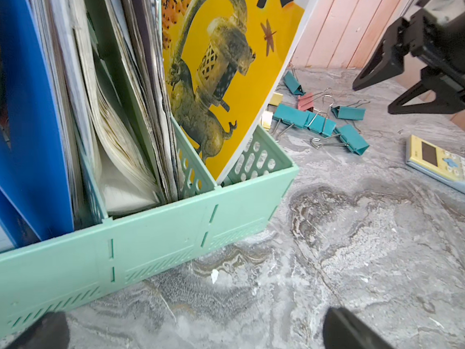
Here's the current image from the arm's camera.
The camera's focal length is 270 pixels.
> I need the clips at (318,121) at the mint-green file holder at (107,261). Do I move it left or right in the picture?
left
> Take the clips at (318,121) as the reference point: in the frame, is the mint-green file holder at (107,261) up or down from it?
down
